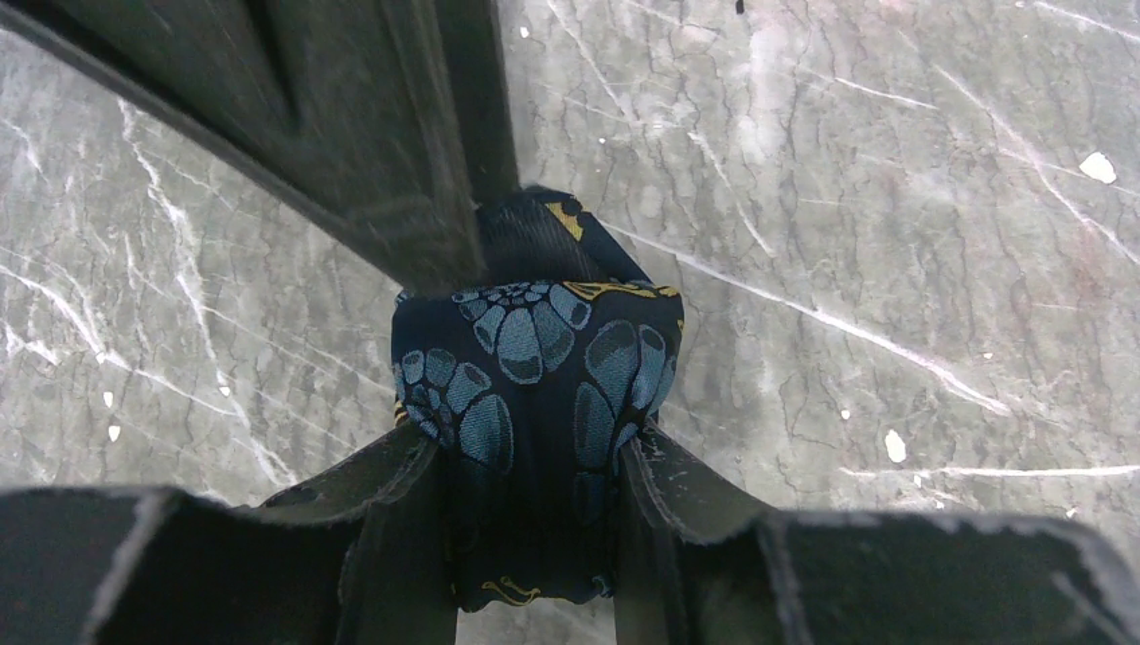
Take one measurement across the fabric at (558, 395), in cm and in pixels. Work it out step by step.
Physical span ~ 5.3 cm
Edges: (397, 407), (668, 387)
Apparent span = sqrt((668 - 397)**2 + (407 - 387)**2) = 272 px
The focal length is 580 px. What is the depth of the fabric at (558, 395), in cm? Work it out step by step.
Distance from the camera = focal length * physical span / apparent span = 580 * 5.3 / 272 = 11.3 cm
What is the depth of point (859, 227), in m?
0.17
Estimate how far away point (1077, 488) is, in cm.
15.4
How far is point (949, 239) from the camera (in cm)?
17.1
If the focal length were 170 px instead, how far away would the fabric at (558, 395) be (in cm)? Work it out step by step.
Distance from the camera = focal length * physical span / apparent span = 170 * 5.3 / 272 = 3.3 cm
